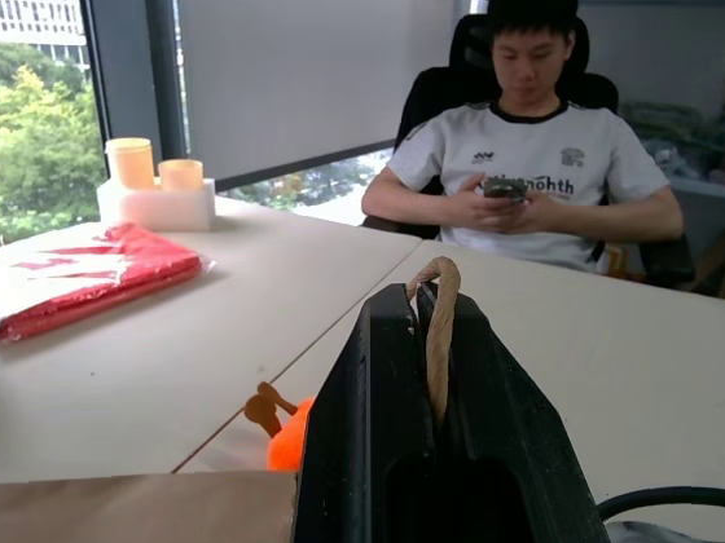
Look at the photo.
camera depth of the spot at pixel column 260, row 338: 0.498 metres
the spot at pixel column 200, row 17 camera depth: 0.866 metres
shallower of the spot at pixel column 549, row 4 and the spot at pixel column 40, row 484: the spot at pixel column 40, row 484
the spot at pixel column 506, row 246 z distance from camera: 0.965 metres
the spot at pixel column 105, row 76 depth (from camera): 0.852 metres
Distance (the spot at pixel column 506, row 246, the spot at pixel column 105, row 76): 0.765 metres
